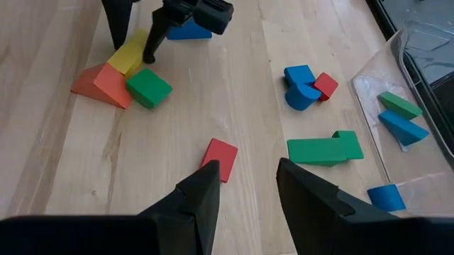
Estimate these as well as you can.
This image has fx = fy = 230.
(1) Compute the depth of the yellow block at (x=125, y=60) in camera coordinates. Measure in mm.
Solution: approx. 252 mm
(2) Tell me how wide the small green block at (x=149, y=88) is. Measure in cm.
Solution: approx. 3.9 cm
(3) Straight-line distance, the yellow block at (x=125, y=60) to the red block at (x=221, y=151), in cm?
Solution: approx. 14.6 cm
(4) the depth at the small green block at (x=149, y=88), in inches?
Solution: approx. 9.5 in
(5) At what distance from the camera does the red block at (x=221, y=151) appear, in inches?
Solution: approx. 9.2 in
